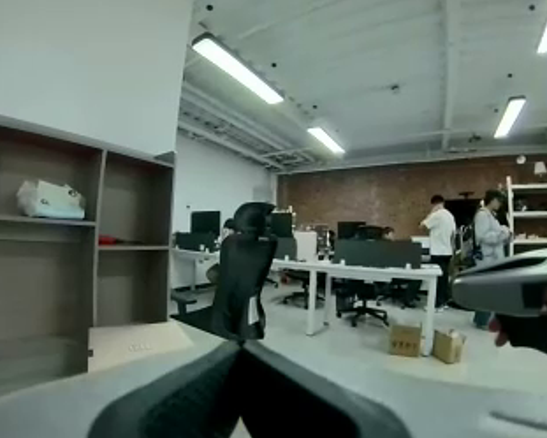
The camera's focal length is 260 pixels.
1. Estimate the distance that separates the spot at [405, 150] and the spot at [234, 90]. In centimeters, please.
About 346.1 centimeters apart.
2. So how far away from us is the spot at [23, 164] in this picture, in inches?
Somewhere near 20.6 inches.
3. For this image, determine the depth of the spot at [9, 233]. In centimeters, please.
Around 49.2 centimeters.
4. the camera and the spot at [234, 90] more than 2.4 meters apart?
Yes.
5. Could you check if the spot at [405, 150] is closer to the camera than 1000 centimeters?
Yes.
